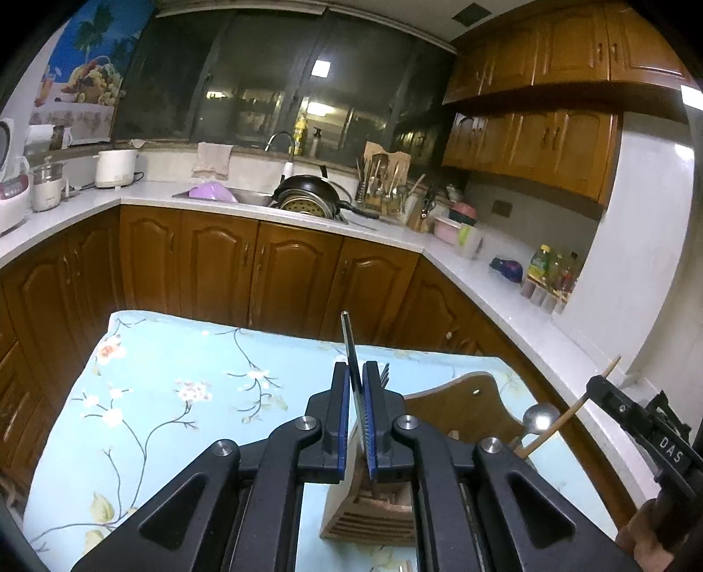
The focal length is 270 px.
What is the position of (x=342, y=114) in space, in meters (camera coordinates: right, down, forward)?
(-0.085, -1.170, 1.409)

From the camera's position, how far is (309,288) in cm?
117.9

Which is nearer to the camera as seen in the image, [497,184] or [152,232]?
[152,232]

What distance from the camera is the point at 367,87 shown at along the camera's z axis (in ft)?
4.417

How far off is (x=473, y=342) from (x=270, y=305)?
856 millimetres

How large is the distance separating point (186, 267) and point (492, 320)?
3.884 feet

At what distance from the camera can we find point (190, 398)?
267mm

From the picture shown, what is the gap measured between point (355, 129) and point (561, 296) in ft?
4.838

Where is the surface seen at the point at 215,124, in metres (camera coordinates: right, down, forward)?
(-0.883, -1.115, 1.269)

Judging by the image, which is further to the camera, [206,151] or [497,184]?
[497,184]

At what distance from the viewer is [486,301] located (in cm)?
73.9

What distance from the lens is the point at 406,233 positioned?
1.352 m

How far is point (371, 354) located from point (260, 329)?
36.12 inches

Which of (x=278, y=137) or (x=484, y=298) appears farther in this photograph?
(x=278, y=137)

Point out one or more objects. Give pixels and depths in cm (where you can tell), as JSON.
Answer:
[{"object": "dark metal utensil handle", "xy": [349, 352]}, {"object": "black pan", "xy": [312, 194], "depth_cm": 107.3}, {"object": "blue floral cloth", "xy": [176, 396], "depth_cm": 26.0}, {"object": "wooden utensil holder", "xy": [378, 506], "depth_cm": 12.7}, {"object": "white counter", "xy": [505, 286]}, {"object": "spoon", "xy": [538, 416], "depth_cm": 17.2}]

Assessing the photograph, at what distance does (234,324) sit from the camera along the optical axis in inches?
46.88

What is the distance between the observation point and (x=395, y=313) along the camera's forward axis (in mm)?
1326

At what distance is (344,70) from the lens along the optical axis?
4.147 ft
